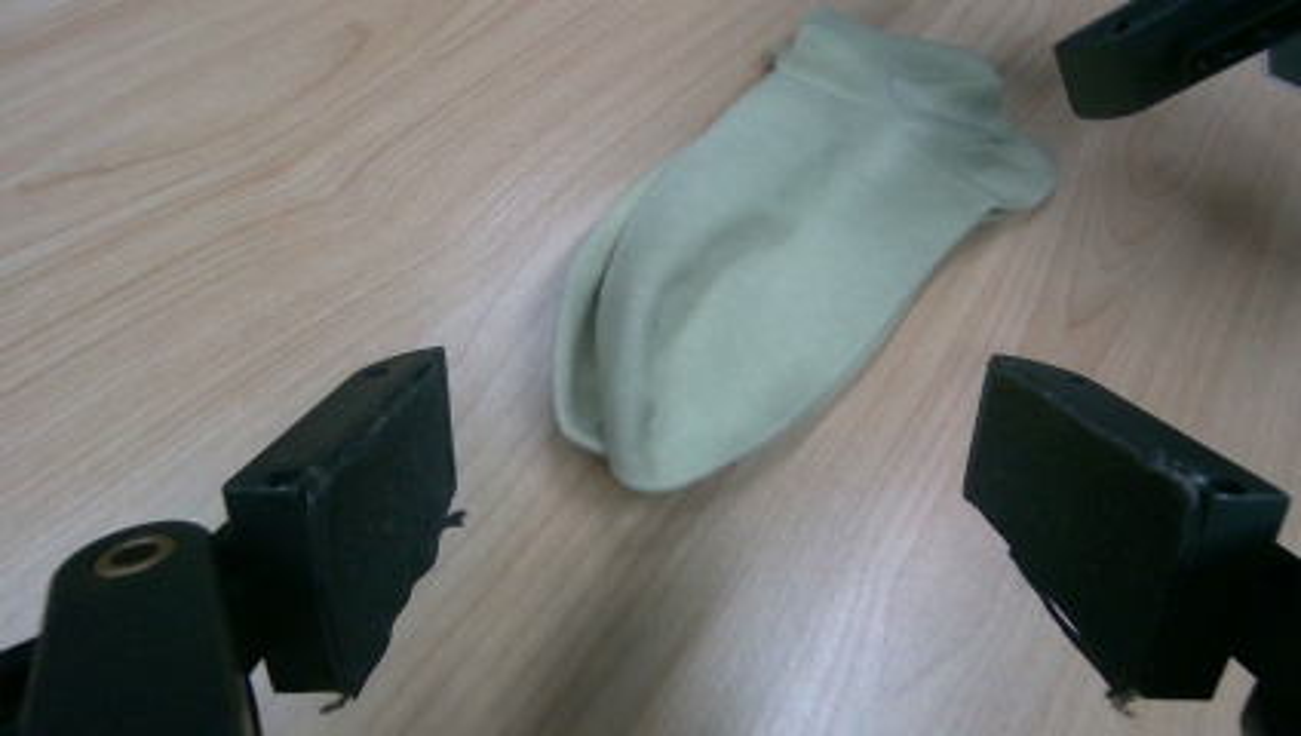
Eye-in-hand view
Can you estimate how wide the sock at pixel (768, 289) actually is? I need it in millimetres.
75 millimetres
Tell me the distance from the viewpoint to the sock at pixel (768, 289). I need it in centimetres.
17.7 centimetres
